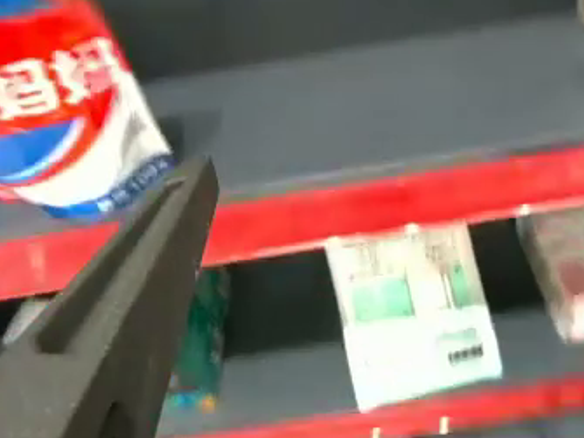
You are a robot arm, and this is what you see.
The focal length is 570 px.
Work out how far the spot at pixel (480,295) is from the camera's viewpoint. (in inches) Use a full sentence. From the viewpoint of this photo, the spot at pixel (480,295) is 25.6 inches away.
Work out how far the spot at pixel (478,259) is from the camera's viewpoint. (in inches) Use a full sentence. From the viewpoint of this photo, the spot at pixel (478,259) is 29.8 inches away.
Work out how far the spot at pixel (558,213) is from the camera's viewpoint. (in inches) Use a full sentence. From the viewpoint of this photo, the spot at pixel (558,213) is 28.6 inches away.
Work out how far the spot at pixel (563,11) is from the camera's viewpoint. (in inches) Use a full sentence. From the viewpoint of this photo, the spot at pixel (563,11) is 16.7 inches away.
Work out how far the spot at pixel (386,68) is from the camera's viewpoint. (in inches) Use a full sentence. From the viewpoint of this photo, the spot at pixel (386,68) is 16.8 inches away.
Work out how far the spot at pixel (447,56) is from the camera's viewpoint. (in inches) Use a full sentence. From the viewpoint of this photo, the spot at pixel (447,56) is 16.6 inches away.
